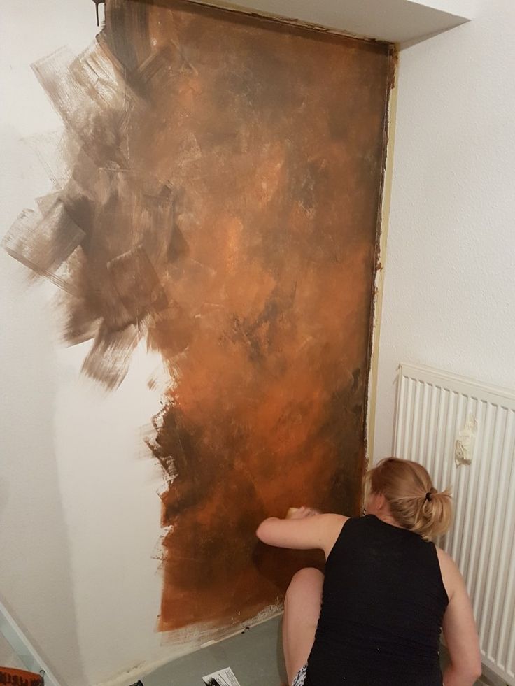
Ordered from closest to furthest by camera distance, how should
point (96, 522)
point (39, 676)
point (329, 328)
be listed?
point (39, 676)
point (96, 522)
point (329, 328)

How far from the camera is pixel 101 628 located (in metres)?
1.55

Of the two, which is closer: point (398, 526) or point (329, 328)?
point (398, 526)

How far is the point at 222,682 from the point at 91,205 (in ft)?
4.74

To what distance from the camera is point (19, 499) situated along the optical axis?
4.45 ft

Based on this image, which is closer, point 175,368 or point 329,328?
point 175,368

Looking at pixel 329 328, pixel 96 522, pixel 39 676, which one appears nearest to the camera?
pixel 39 676

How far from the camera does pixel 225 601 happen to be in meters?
1.76

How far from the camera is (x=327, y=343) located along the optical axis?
1771 millimetres

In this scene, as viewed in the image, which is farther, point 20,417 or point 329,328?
point 329,328

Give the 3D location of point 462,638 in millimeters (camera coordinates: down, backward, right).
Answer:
(757, -1350, 525)

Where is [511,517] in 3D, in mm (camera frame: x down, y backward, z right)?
(457, -1380, 665)

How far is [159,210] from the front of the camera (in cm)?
140

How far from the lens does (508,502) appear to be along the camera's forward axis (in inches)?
54.6

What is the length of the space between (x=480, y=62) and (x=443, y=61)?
0.45 ft

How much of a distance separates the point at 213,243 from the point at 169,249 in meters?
0.14

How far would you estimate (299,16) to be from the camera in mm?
1475

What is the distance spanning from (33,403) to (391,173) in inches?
51.7

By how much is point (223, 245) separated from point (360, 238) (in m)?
0.52

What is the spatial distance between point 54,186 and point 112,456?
72 centimetres

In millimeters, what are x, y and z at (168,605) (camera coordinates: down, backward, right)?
(818, -1641, -277)

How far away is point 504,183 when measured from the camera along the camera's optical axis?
1.40m

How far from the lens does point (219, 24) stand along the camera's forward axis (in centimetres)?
140
